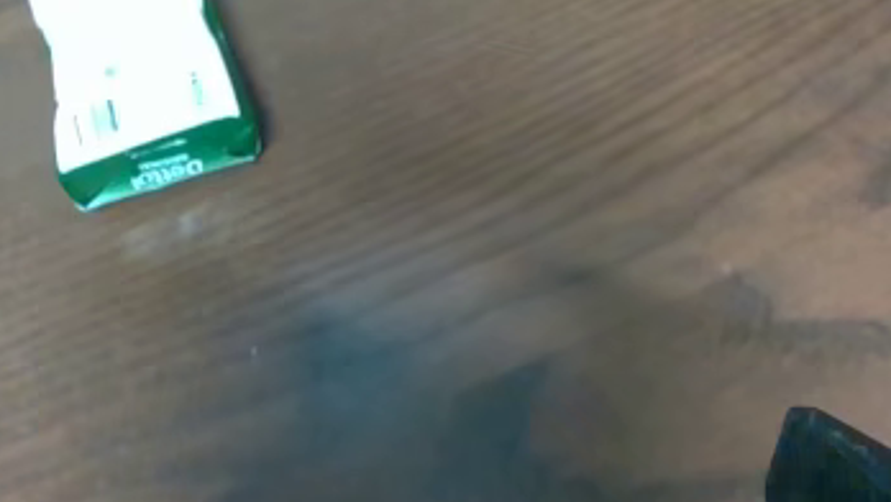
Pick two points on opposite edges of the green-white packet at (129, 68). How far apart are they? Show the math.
Physical size ≈ 5.3 cm
Edge pixels: (54, 91), (225, 39)
Size in the image = √((225 − 54)² + (91 − 39)²) = 179 px
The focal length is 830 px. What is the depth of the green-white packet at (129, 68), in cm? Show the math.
Distance from the camera = focal length × physical size / size in the image = 830 × 5.3 / 179 = 24.6 cm
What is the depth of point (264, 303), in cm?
22.6
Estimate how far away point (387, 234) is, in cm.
23.4
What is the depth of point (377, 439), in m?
0.202
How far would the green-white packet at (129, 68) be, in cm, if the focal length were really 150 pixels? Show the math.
Distance from the camera = focal length × physical size / size in the image = 150 × 5.3 / 179 = 4.4 cm
